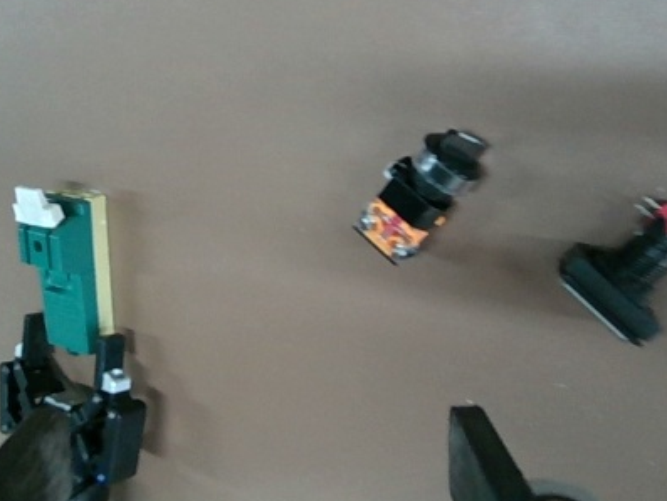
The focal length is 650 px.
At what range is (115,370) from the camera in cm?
48.9

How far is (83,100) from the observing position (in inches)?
17.90

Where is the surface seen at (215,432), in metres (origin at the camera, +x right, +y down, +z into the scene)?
(-0.089, 0.136, 0.497)

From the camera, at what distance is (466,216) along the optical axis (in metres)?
0.365

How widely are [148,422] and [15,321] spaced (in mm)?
153

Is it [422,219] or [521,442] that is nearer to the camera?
[422,219]

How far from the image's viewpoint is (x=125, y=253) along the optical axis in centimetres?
48.1

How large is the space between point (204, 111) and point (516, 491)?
344 millimetres

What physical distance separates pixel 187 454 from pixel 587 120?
380mm

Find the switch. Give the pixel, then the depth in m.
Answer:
[64, 266], 0.449 m

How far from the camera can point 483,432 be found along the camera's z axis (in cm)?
13.7

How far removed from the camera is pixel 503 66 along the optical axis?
0.333 meters

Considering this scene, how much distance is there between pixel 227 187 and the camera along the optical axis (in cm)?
42.6

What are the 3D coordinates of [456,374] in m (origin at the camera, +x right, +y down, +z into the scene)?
(0.072, 0.073, 0.398)

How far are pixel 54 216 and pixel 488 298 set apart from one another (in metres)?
0.288

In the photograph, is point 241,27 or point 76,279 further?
point 76,279

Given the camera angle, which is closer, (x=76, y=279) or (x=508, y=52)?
(x=508, y=52)

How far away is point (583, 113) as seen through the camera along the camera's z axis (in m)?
0.324
